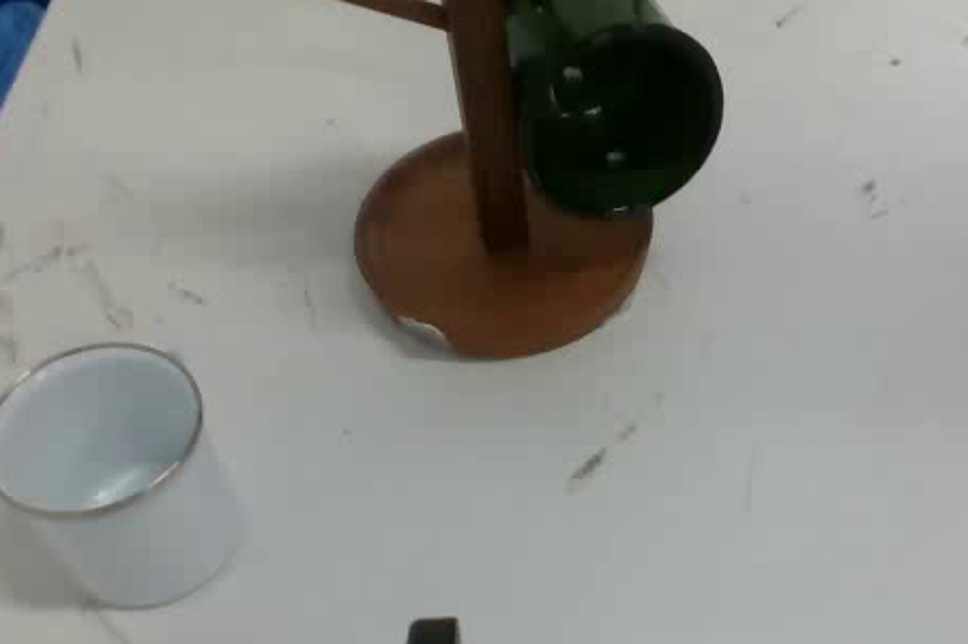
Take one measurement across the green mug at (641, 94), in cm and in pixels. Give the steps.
Real size ≈ 8.5 cm
Edge pixels: (517, 105), (722, 88)
Apparent size = √((722 − 517)² + (105 − 88)²) = 206 px
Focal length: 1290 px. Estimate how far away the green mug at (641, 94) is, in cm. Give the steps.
Distance from the camera = focal length × real size / apparent size = 1290 × 8.5 / 206 = 53.2 cm
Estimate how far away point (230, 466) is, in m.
0.58
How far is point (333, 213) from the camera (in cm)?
67.0
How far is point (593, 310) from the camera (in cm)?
60.6
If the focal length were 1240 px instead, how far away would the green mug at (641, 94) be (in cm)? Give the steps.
Distance from the camera = focal length × real size / apparent size = 1240 × 8.5 / 206 = 51.2 cm
